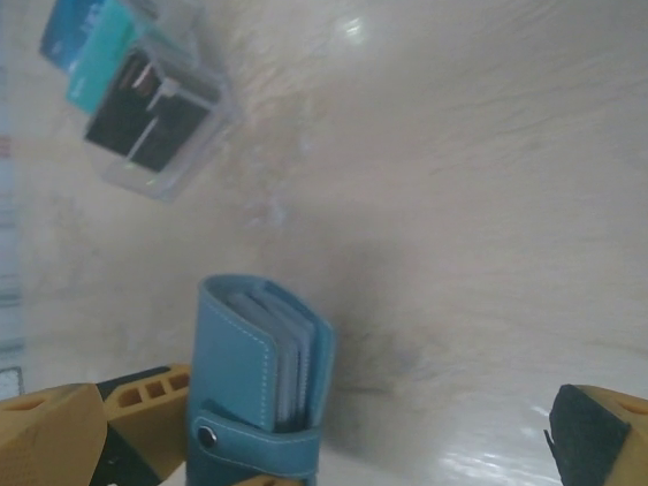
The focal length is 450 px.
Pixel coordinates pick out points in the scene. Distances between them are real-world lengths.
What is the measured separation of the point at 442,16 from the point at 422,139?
0.050 m

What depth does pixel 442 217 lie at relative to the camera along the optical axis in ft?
0.624

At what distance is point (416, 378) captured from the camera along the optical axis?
0.202 meters

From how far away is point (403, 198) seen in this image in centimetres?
20.3

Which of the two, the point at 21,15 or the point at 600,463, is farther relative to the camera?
the point at 21,15

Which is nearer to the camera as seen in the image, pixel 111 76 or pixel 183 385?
pixel 183 385

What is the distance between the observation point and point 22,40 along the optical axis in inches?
22.45

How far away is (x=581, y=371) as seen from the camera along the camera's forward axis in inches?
6.16

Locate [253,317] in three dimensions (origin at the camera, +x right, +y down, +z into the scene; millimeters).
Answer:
(-27, 29, 177)

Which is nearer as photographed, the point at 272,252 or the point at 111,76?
the point at 272,252

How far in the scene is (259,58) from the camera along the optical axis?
0.868 ft

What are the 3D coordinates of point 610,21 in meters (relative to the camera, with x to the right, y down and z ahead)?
(0.094, -0.072, 0.147)

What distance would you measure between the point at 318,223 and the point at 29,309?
536 mm

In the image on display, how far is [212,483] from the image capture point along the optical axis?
0.622 ft

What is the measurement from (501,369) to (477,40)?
0.422 ft

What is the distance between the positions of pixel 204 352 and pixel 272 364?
0.127 ft

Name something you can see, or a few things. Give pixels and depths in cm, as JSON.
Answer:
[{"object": "counter", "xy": [353, 24], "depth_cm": 21.7}]

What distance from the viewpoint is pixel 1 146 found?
668 millimetres
